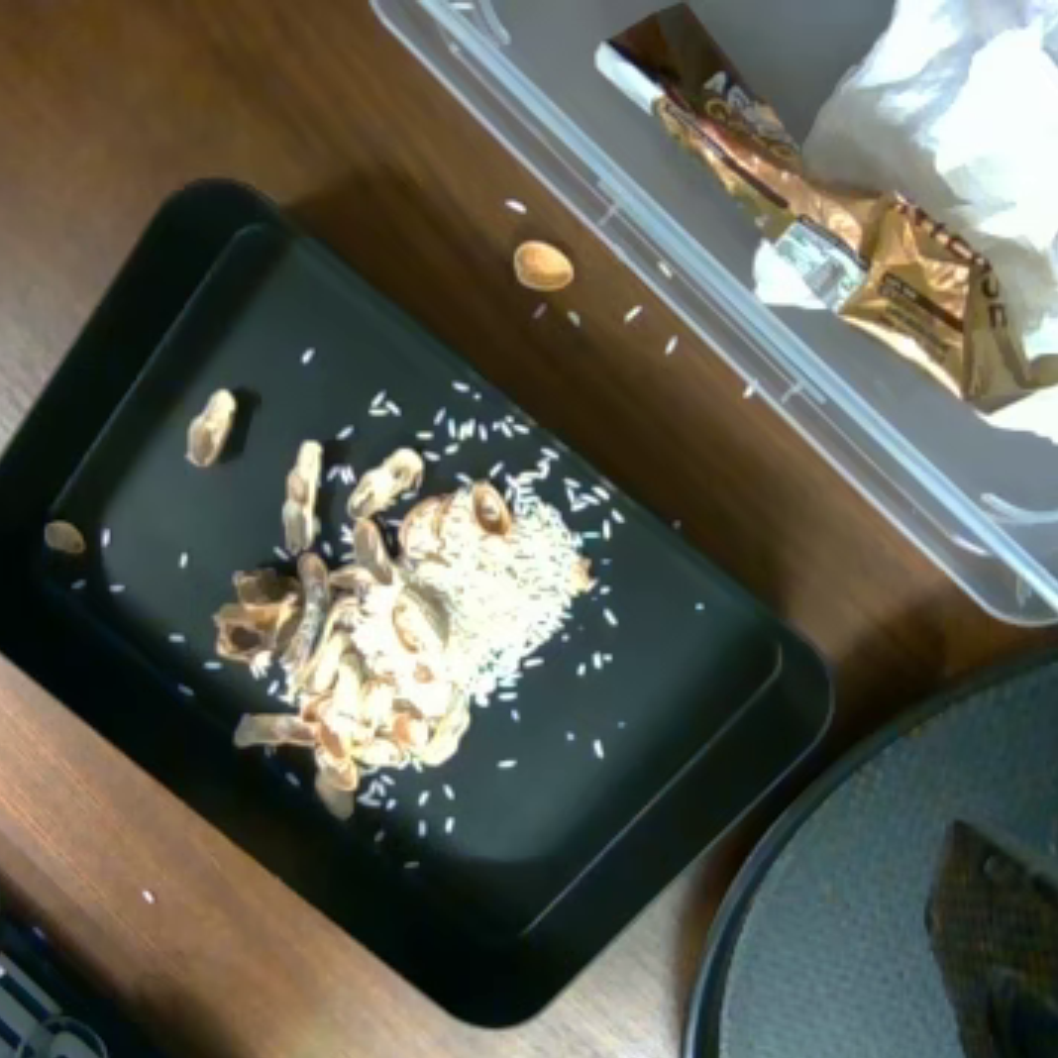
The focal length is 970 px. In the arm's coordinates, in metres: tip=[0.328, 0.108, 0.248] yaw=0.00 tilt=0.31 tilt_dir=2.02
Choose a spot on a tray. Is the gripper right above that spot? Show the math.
Tray: at (485, 904)
Where the gripper would land: (570, 509)
Error right in the picture: about -0.029 m
Error up in the picture: about -0.159 m
Picture right, in the arm's axes = (cos(yaw), sin(yaw)) = (cos(0.00), sin(0.00)) = (1.000, 0.000)
Picture up, in the arm's axes = (-sin(yaw), cos(yaw)) = (0.000, 1.000)
Move = error right * picture right + error up * picture up = -0.029 * (1.000, 0.000) + (-0.159) * (0.000, 1.000) = (-0.029, -0.159) m
New position = tip + move = (0.328, 0.108) + (-0.029, -0.159) = (0.299, -0.051) m
Length of the move = sqrt((-0.029)^2 + (-0.159)^2) = 0.162 m
Lined up (within 0.02 m)? 0.162 >= 0.02, so no
